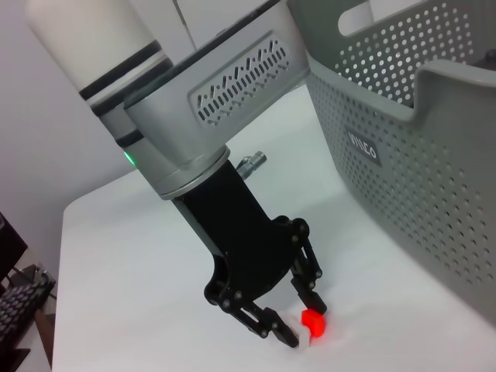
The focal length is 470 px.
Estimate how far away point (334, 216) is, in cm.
48.3
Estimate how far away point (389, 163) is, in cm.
33.2
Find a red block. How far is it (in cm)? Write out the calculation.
Location: (312, 319)
Edges: (305, 310), (323, 332)
Size in pixels = √((323 − 305)² + (332 − 310)²) = 28 px
True size ≈ 2.1 cm
Depth = focal length × true size / size in pixels = 470 × 2.1 / 28 = 35.2 cm
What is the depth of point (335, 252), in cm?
43.9
